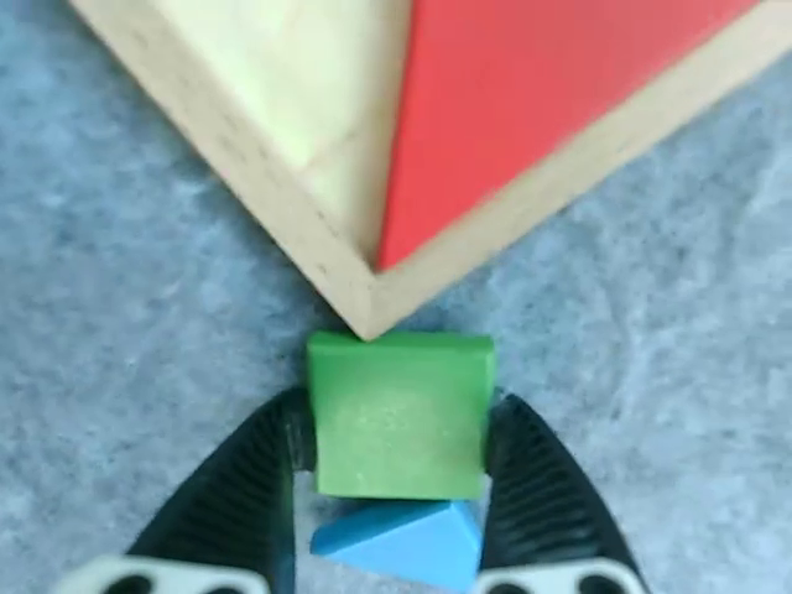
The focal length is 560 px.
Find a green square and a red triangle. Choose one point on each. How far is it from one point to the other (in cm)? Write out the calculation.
Green square: at (400, 401), depth: about 10.3 cm
Red triangle: at (507, 77), depth: about 8.5 cm
Difference across the image: about 5.5 cm
Depth difference = 10.3 - 8.5 = 1.8 cm
Distance = sqrt(difference across the image^2 + depth difference^2) = sqrt(5.5^2 + 1.8^2) = 5.8 cm
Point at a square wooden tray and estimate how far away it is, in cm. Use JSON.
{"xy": [279, 87], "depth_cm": 9.2}
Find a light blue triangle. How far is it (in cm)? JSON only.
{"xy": [416, 541], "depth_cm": 12.0}
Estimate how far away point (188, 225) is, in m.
0.10
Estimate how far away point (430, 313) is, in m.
0.11
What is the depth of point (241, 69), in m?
0.09
